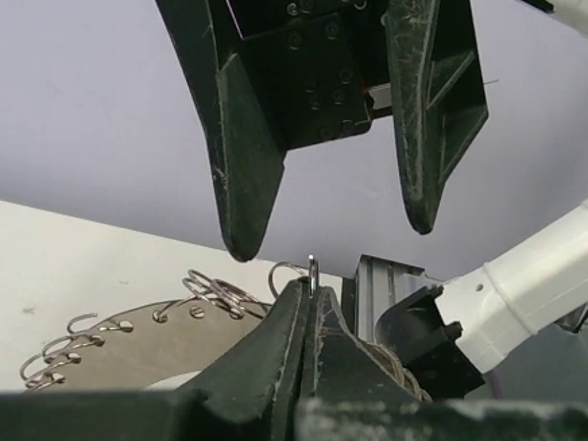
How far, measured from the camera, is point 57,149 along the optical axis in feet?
2.364

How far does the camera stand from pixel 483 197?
0.682m

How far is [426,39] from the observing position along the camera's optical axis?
15.2 cm

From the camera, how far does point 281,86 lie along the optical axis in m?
0.211

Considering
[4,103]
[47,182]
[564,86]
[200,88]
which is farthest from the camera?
[47,182]

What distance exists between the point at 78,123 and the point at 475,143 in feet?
1.656

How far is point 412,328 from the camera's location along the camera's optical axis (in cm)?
41.1

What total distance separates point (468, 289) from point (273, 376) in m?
0.348

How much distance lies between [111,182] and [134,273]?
6.68 inches

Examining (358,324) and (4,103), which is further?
(4,103)

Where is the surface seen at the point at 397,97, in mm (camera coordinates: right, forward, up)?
(30, 152, 35)

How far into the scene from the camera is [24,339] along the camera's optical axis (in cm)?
51.0

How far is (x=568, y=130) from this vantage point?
628 mm

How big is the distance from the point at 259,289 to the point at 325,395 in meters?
0.576

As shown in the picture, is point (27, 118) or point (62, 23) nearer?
point (62, 23)

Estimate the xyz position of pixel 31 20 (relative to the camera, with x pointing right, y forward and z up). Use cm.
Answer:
(-30.8, 64.5, 23.4)

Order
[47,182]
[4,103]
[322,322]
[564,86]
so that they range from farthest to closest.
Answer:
[47,182], [4,103], [564,86], [322,322]

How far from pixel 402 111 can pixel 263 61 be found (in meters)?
0.075

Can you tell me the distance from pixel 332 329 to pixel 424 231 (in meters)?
0.055

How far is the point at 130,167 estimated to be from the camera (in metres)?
0.720

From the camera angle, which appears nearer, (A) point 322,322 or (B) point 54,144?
(A) point 322,322

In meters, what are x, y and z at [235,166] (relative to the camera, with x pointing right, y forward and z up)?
(-0.018, 0.170, 0.017)

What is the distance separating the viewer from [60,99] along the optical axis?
687 mm
